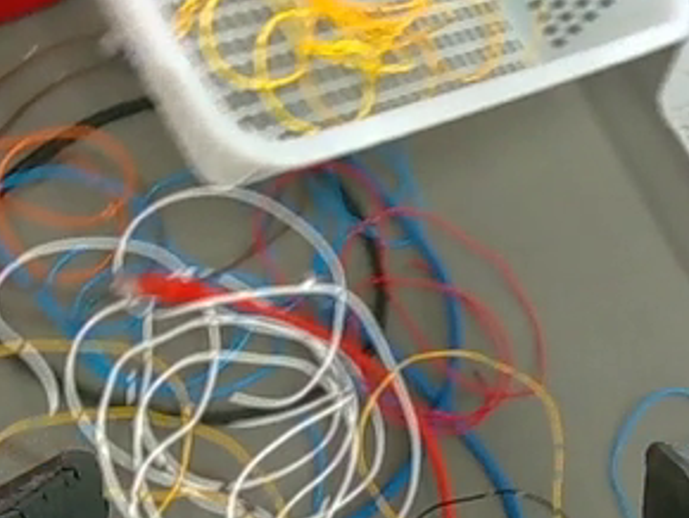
the camera and the spot at (70,433) more than 330 mm apart?

Yes

Tell me how far it is between the spot at (580,395) and the spot at (127,357).

Approx. 261 mm

At what distance from the camera does the spot at (580,395) appear?

Approx. 534 mm

Camera distance of the spot at (647,438)?

Approx. 536 mm

The spot at (592,210) is how far from the camera?

Approx. 617 mm

How much distance lies between the spot at (647,438) and the spot at (29,493), point to point?

Approx. 477 mm

How far does the camera sit from the spot at (127,357)?

Approx. 435 mm

